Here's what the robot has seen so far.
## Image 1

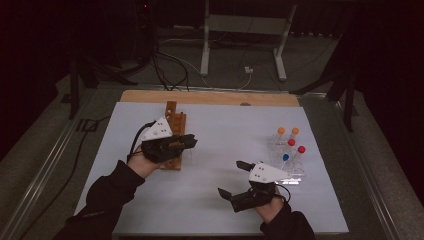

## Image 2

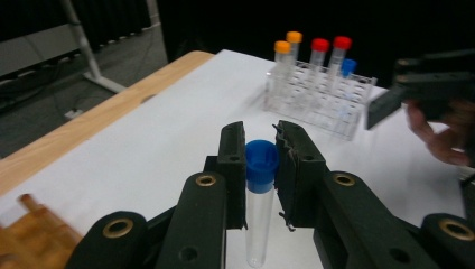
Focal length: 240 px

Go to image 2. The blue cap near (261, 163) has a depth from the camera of 9.4 cm.
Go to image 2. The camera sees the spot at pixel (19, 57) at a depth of 130.2 cm.
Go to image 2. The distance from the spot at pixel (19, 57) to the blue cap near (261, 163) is 174.3 cm.
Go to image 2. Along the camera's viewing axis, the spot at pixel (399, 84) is 20.3 cm out.
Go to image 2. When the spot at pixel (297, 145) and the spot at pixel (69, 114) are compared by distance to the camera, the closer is the spot at pixel (297, 145).
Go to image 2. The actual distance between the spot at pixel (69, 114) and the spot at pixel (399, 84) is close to 161.5 cm.
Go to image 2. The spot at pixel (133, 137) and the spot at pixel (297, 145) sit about 34.8 cm from each other.
